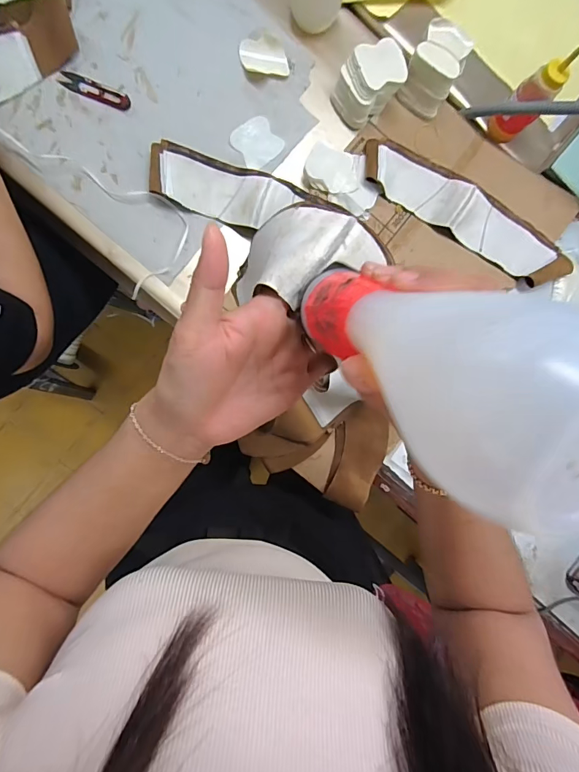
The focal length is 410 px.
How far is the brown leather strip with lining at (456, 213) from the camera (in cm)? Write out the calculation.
Edges: (364, 147), (564, 277)
Physical size ≈ 35.7 cm
Apparent size = √((564 - 364)² + (277 - 147)²) = 239 px
Depth = focal length · physical size / apparent size = 410 · 35.7 / 239 = 61.2 cm
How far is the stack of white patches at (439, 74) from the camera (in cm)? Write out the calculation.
Edges: (457, 28), (410, 111)
Physical size ≈ 13.8 cm
Apparent size = √((457 - 410)² + (111 - 28)²) = 95 px
Depth = focal length · physical size / apparent size = 410 · 13.8 / 95 = 59.6 cm
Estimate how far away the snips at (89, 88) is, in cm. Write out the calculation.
Edges: (57, 75), (131, 107)
Physical size ≈ 11.3 cm
Apparent size = √((131 - 57)² + (107 - 75)²) = 81 px
Depth = focal length · physical size / apparent size = 410 · 11.3 / 81 = 57.2 cm
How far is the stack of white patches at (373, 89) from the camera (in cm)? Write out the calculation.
Edges: (397, 43), (339, 116)
Physical size ≈ 13.4 cm
Apparent size = √((397 - 339)² + (116 - 43)²) = 93 px
Depth = focal length · physical size / apparent size = 410 · 13.4 / 93 = 59.1 cm
